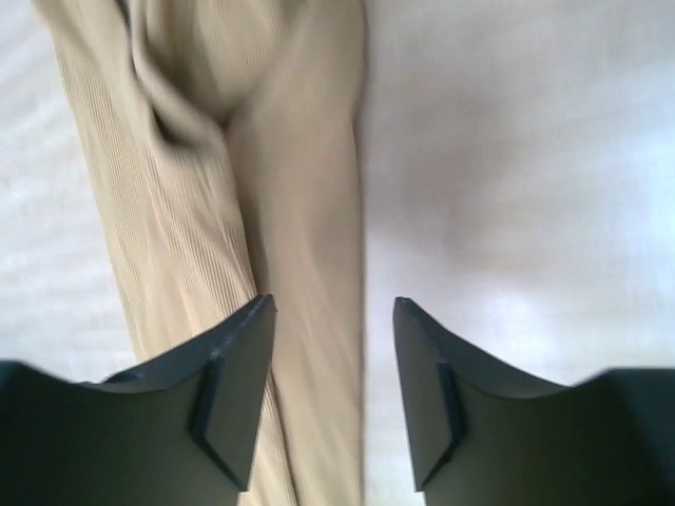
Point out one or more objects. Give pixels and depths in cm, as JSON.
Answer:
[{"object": "cloth", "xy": [212, 190], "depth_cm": 17.6}]

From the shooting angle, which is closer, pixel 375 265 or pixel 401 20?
pixel 401 20

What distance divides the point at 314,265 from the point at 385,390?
72mm

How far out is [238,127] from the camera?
18.3cm

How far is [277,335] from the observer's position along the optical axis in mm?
221

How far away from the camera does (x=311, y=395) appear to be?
0.227m

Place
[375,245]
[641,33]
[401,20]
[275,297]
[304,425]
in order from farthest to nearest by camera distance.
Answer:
[304,425], [275,297], [375,245], [401,20], [641,33]

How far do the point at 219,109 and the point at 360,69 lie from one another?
0.067 m

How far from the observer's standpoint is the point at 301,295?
20.5 cm

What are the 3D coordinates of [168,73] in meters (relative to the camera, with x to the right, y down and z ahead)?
(-0.075, -0.079, 0.180)

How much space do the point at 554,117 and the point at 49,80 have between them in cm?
25.0

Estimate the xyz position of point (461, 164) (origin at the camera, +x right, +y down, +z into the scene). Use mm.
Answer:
(45, -32, 152)

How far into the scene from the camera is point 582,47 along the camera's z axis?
0.125m

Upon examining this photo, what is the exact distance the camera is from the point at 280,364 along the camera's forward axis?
0.749ft

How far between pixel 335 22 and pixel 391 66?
27 millimetres

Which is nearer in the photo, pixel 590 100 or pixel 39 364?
pixel 590 100

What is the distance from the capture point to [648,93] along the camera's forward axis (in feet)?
0.401

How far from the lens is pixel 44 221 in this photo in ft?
0.892
